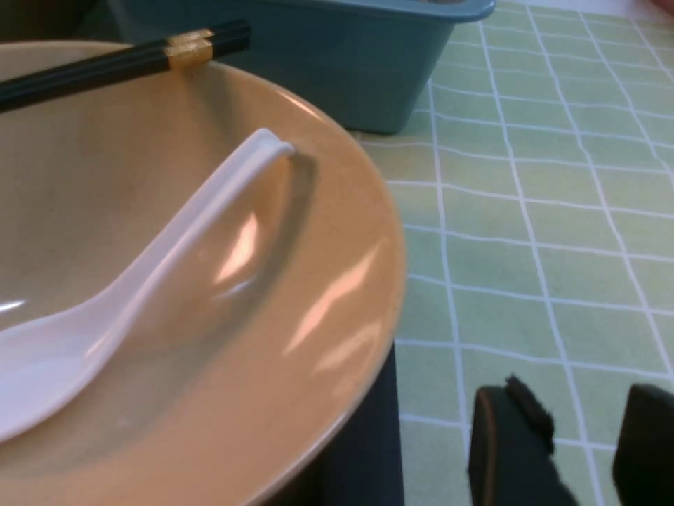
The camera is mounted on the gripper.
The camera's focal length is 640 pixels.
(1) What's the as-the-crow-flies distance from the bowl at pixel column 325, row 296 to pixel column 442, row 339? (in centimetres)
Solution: Roughly 8.3 centimetres in a straight line.
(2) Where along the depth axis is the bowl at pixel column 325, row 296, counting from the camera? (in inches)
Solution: 8.2 inches or so.
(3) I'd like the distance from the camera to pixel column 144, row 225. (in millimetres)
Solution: About 259 millimetres from the camera.
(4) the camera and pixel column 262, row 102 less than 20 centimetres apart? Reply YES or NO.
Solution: NO
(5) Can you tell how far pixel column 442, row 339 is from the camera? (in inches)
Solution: About 10.7 inches.
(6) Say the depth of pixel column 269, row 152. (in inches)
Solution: Roughly 8.9 inches.
